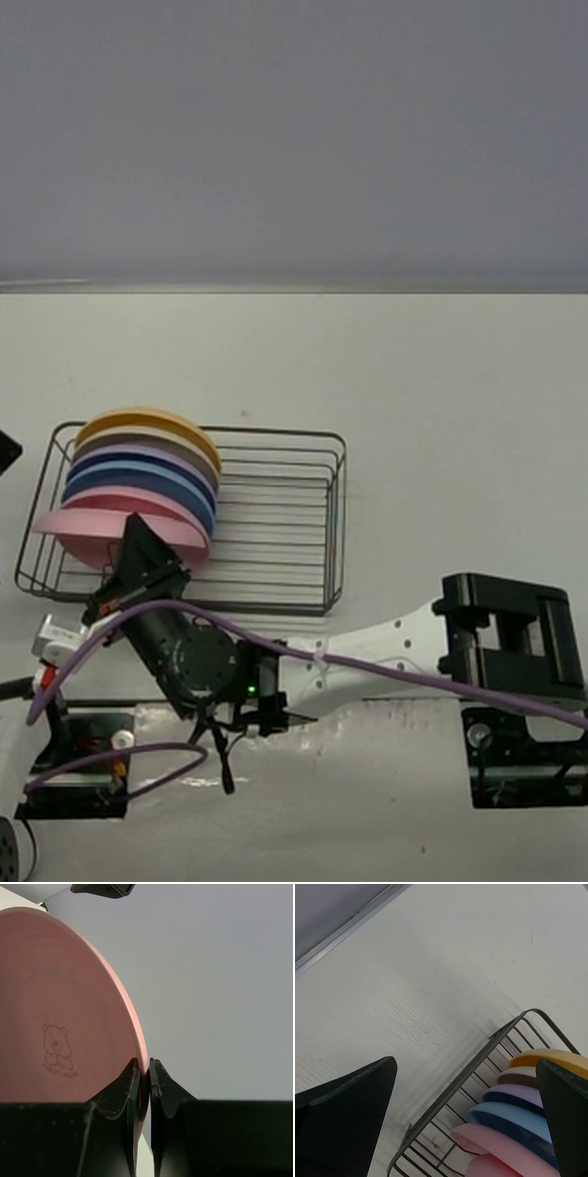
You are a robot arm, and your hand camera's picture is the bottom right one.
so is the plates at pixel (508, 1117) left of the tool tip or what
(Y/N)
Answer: N
